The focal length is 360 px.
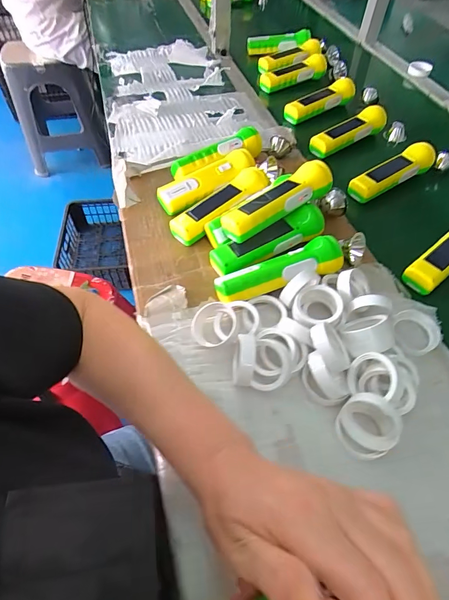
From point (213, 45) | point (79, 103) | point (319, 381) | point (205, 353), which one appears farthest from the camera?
point (79, 103)

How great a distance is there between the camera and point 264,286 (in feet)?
1.413

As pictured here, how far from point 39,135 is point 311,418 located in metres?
1.741

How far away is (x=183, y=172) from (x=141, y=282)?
7.68 inches

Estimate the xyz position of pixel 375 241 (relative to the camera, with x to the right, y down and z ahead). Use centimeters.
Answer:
(24.9, -9.7, 59.3)

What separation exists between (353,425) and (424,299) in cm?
19.7

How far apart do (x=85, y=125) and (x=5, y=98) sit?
23.09 inches

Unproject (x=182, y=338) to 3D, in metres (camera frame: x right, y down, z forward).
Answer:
(-0.049, 0.045, 0.419)

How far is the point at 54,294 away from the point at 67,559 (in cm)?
19.8

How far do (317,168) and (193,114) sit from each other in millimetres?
351

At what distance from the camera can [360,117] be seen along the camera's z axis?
0.599 metres

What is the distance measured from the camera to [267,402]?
14.96 inches

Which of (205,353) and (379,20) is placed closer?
(205,353)

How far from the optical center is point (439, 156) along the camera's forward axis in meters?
0.554

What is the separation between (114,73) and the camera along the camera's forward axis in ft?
2.598

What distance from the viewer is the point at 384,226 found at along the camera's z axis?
1.911 feet

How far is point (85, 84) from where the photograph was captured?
144.1 centimetres

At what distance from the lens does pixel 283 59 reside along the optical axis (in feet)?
2.394

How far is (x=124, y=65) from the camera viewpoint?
0.780 metres

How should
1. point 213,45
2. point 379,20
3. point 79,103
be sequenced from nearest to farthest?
point 213,45
point 379,20
point 79,103

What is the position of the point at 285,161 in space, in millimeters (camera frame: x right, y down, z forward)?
(105, -236, 616)

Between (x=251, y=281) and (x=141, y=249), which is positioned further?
(x=141, y=249)

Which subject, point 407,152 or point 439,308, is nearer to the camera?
point 439,308
